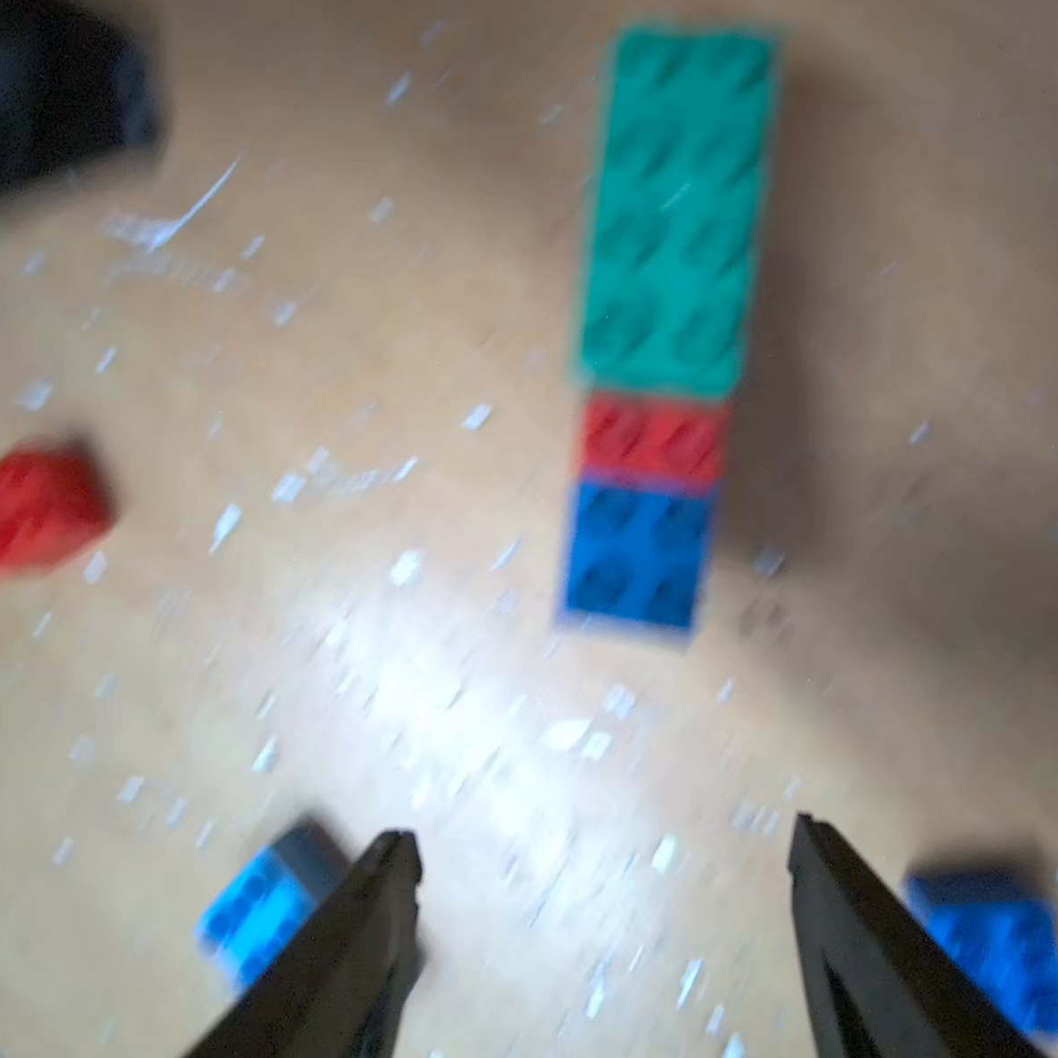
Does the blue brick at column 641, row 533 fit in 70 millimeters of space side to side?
yes
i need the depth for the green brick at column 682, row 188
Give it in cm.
That's 11.2 centimeters.
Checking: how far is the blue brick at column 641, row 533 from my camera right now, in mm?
Looks like 131 millimeters.
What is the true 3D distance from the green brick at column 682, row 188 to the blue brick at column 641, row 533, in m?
It comes to 0.064 meters.
